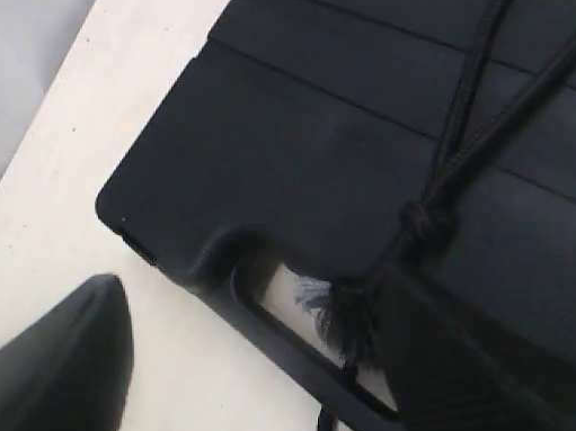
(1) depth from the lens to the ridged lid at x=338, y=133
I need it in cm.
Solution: Around 23.4cm
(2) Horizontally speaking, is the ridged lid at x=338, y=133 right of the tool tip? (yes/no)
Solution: Yes
